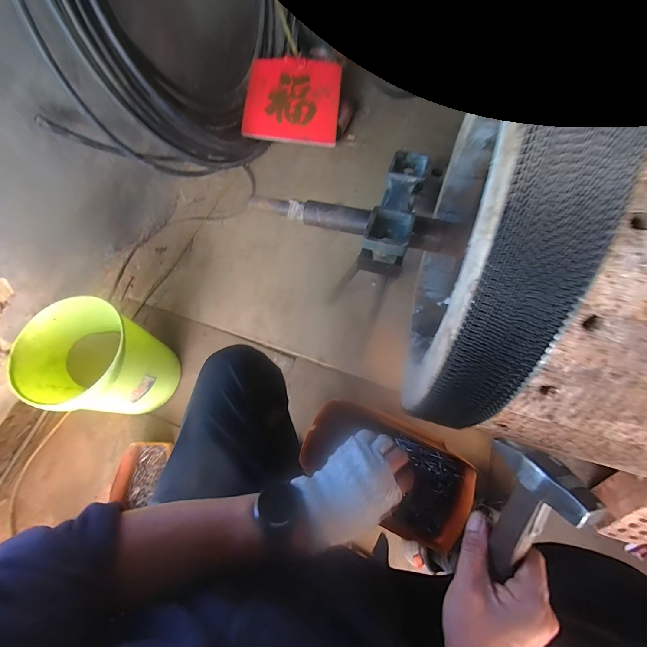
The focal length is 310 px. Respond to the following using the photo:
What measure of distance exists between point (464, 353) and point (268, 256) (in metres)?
0.84

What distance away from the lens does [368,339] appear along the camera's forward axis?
88.5cm

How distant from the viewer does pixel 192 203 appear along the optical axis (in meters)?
1.14

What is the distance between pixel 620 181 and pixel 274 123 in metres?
1.18

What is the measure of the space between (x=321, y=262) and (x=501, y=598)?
2.921 ft

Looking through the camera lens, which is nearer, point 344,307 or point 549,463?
point 549,463

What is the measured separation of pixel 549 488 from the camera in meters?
0.24

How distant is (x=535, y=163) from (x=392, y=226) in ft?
0.79

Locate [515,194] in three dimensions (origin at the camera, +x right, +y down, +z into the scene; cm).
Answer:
(15.8, -10.6, 25.7)

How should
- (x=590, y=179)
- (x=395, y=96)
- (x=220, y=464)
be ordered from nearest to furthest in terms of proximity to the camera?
(x=590, y=179), (x=220, y=464), (x=395, y=96)

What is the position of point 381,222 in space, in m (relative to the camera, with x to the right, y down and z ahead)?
(0.090, -0.157, 0.484)

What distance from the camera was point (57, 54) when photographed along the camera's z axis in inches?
28.04

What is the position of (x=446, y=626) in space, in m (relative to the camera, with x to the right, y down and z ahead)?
(0.111, 0.273, 0.282)

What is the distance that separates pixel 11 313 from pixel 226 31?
1205 millimetres

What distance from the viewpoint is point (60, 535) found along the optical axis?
0.872ft

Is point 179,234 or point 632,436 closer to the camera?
point 632,436

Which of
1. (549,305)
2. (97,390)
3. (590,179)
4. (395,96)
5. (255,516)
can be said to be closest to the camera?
(590,179)

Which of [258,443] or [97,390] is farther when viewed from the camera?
[97,390]

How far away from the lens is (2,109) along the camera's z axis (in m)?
0.70

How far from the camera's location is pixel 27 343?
678mm

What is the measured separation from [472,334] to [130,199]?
3.771ft

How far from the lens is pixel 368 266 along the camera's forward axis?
631mm

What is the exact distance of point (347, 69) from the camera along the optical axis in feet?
4.52
